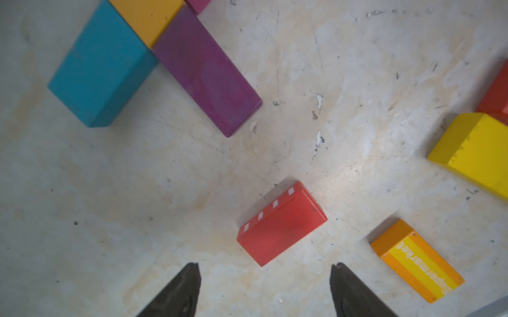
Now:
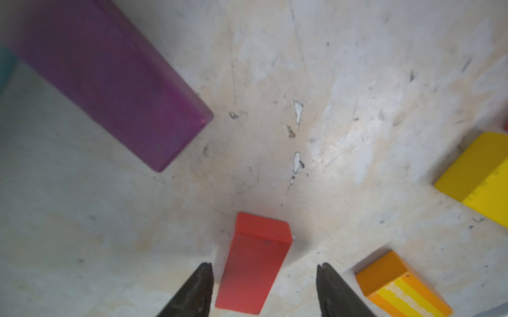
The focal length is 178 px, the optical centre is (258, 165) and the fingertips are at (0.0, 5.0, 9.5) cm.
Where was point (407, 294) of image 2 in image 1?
[416, 256]
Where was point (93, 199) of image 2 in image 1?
[172, 165]
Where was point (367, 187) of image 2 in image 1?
[373, 159]
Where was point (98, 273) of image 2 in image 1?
[161, 231]
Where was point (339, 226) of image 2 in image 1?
[353, 194]
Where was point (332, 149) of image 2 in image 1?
[344, 128]
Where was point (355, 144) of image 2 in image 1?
[361, 124]
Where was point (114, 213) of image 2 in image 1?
[184, 177]
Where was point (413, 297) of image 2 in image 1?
[423, 260]
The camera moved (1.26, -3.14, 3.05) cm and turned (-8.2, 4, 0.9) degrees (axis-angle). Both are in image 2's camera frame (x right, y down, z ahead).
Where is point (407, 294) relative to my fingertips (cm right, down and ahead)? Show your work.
Same point in image 1: (416, 256)
Lens distortion: small
Without the rotation = (416, 256) rotated by (8.2, -4, -0.9) degrees = (388, 220)
Shift in y = 220 - 294 = -74 px
Pixels from centre = 220 - 165 = 55 px
Depth = (focal length * move down - pixels from centre * move ahead) / shift = (178 * (-3.14) - 55 * 3.05) / (-74) = (-558.92 - 167.75) / (-74) = -726.67 / (-74) = 9.8 cm
Right of the camera ~ 8.2 cm
Down from the camera ~ 6.7 cm
Offset = (right, down, depth) - fingertips = (8.2, 6.7, 9.8) - (0.0, 5.0, 9.5) = (8.2, 1.7, 0.3) cm
Would the fingertips close on that exact spot? no
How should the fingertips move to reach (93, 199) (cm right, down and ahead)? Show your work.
Same point in image 1: (172, 165)
Lens distortion: small
Without the rotation = (172, 165) rotated by (8.2, -4, -0.9) degrees = (155, 140)
Shift in x = 155 - 93 = 62 px
Pixels from centre = 155 - 258 = -103 px
Depth = (focal length * move right - pixels from centre * move ahead) / shift = (178 * 1.26 - (-103) * 3.05) / 62 = (224.28 - (-314.15)) / 62 = 538.43 / 62 = 8.7 cm
Right of the camera ~ -8.1 cm
Down from the camera ~ 1.5 cm
Offset = (right, down, depth) - fingertips = (-8.1, 1.5, 8.7) - (0.0, 5.0, 9.5) = (-8.1, -3.5, -0.8) cm
Would the fingertips close on that exact spot? no
